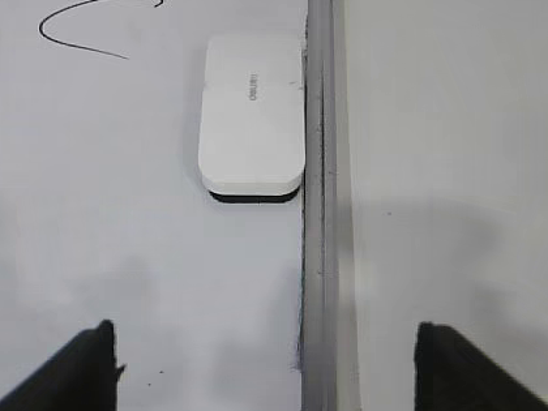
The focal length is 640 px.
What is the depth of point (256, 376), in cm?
32.3
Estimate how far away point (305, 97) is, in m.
0.44
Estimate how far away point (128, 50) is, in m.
0.46
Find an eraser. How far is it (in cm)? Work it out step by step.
Position in the image: (252, 111)
Endpoints: (201, 116), (304, 116)
Apparent size = 304 − 201 = 103 px
Real size ≈ 6.5 cm
Depth = focal length × real size / apparent size = 640 × 6.5 / 103 = 40.4 cm
